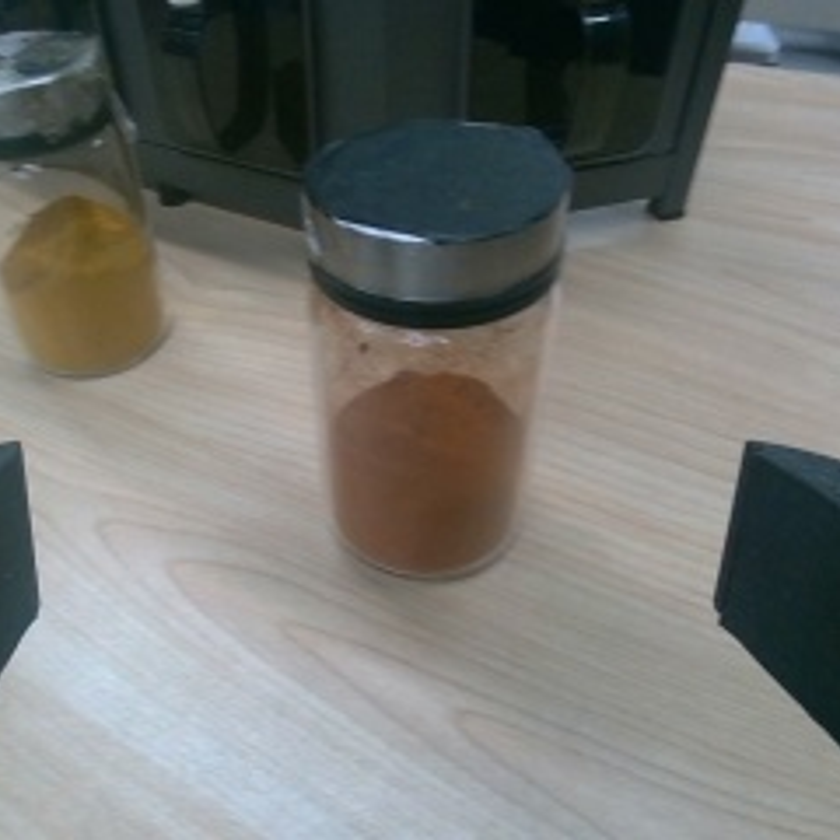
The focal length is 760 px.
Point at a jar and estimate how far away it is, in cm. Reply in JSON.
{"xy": [439, 197], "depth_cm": 14.8}
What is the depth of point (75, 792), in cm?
17.6
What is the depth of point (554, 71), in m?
0.262
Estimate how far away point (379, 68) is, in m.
0.266
